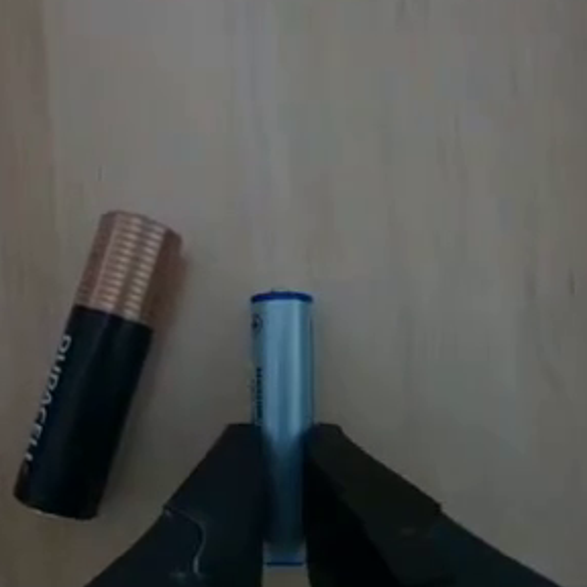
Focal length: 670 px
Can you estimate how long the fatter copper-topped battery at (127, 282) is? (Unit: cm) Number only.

4.7

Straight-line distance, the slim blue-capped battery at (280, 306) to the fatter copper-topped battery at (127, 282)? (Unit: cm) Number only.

2.4

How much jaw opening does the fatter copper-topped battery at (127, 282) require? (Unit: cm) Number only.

1.3

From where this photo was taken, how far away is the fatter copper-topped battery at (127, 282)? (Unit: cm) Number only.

10.2

